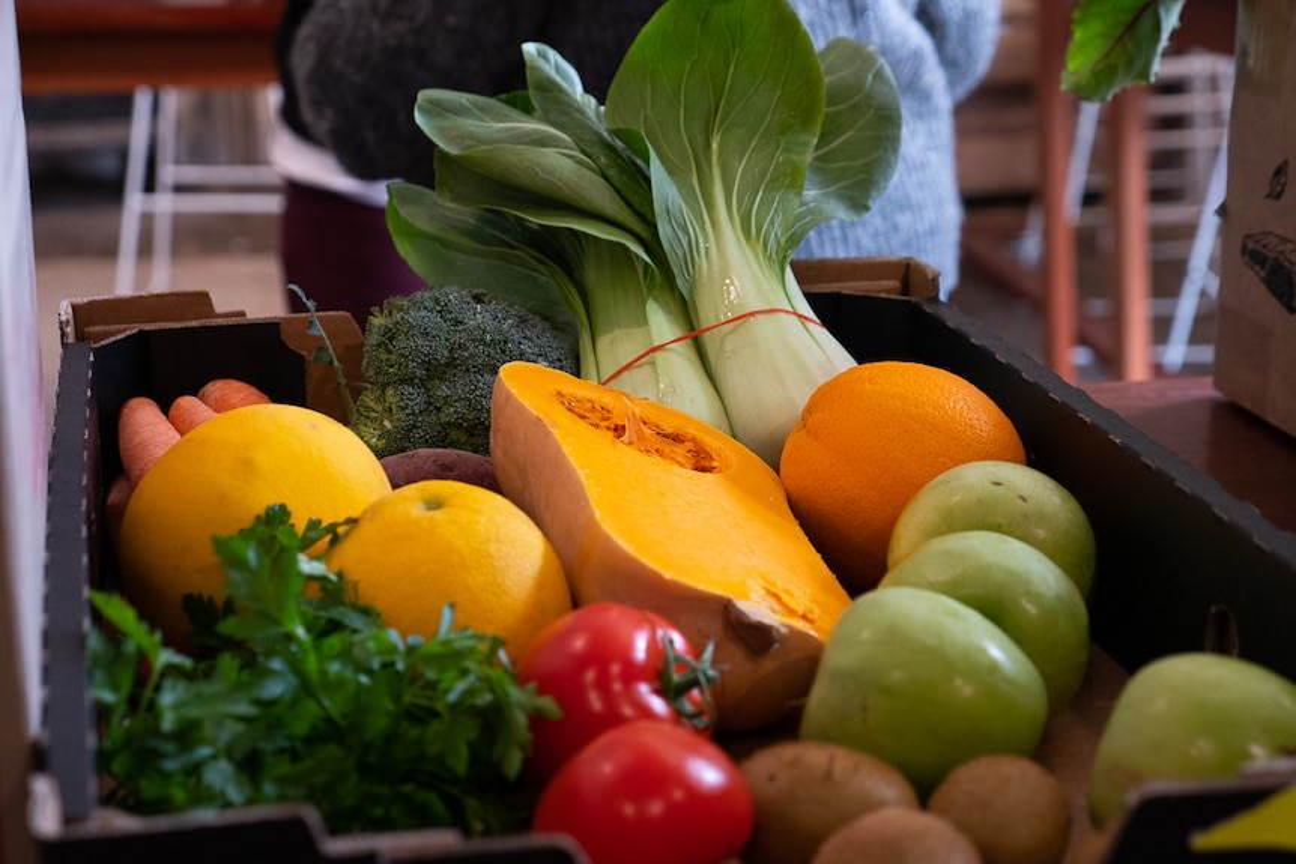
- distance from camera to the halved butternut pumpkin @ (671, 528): 0.792 metres
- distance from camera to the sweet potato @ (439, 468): 0.896 metres
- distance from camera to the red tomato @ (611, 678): 0.703 metres
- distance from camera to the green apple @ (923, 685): 0.697 metres
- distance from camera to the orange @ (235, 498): 0.786 metres
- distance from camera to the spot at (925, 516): 0.805 metres
